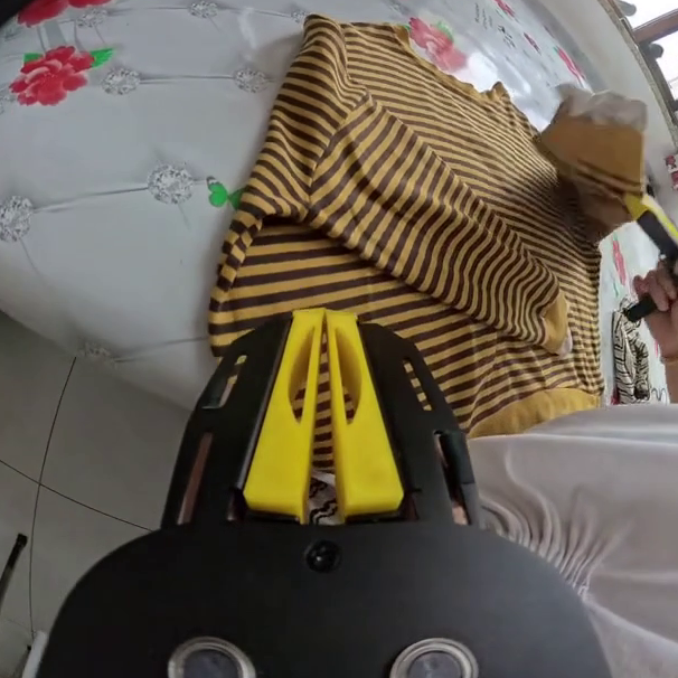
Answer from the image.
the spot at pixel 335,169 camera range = 11.8 inches
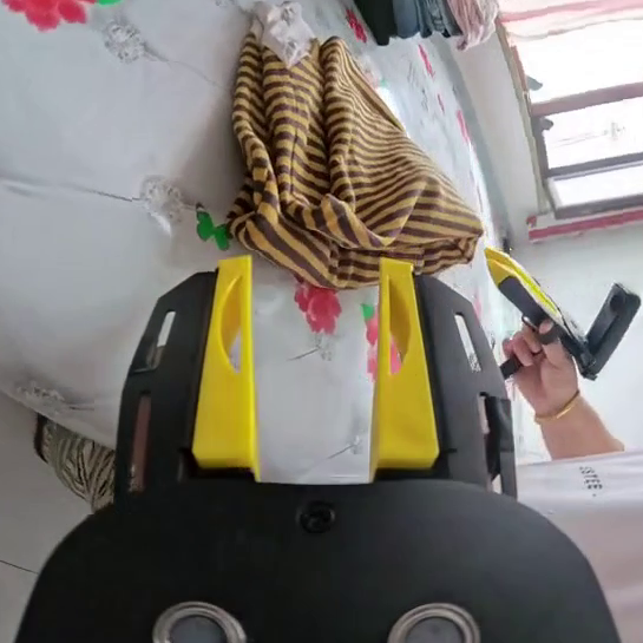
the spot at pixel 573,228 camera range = 97.7 inches
